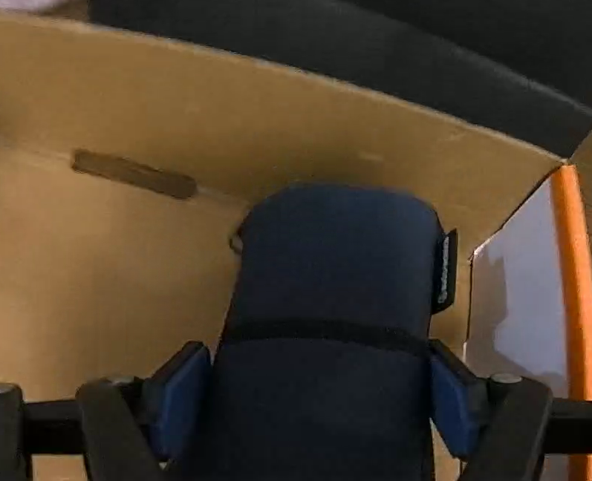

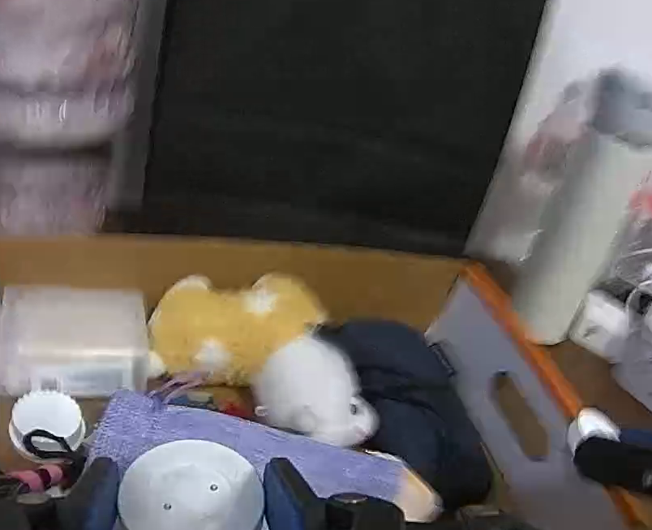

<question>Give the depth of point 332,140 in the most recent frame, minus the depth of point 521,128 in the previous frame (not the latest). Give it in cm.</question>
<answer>18 centimeters.</answer>
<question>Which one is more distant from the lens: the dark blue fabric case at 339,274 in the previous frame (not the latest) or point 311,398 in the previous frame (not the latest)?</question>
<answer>The dark blue fabric case at 339,274 in the previous frame (not the latest).</answer>
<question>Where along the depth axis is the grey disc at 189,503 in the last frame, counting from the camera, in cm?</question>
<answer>Around 13 centimeters.</answer>
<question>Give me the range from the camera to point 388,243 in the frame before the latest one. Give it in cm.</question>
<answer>Around 15 centimeters.</answer>
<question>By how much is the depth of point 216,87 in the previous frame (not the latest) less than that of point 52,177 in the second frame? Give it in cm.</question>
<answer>20 centimeters.</answer>
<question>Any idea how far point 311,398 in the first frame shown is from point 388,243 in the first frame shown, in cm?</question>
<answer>Around 5 centimeters.</answer>
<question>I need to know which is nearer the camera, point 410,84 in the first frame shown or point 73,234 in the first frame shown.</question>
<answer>Point 73,234 in the first frame shown.</answer>
